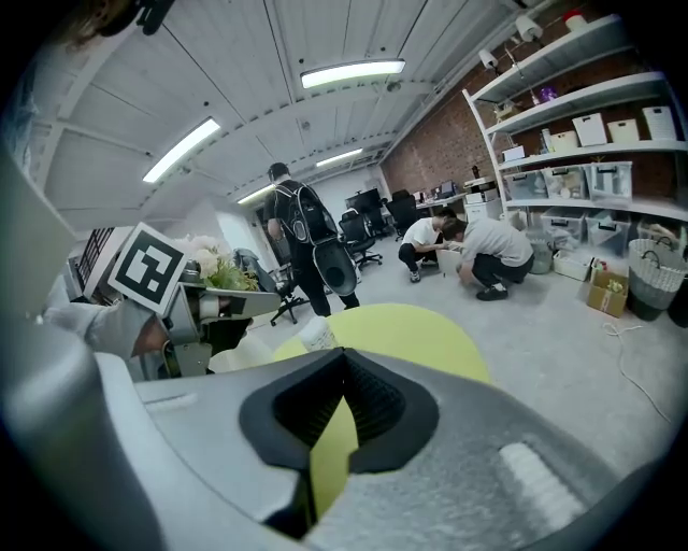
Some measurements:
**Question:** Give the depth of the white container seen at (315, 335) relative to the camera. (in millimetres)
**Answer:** ~321 millimetres.

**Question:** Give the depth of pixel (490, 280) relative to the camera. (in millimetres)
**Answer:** ~1045 millimetres.

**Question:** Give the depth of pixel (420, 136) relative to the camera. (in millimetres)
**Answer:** ~2821 millimetres.

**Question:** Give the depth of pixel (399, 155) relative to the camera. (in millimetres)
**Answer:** ~3974 millimetres.

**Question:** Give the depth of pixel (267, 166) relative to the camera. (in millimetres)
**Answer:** ~3304 millimetres.

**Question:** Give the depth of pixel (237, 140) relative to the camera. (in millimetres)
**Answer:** ~1954 millimetres.

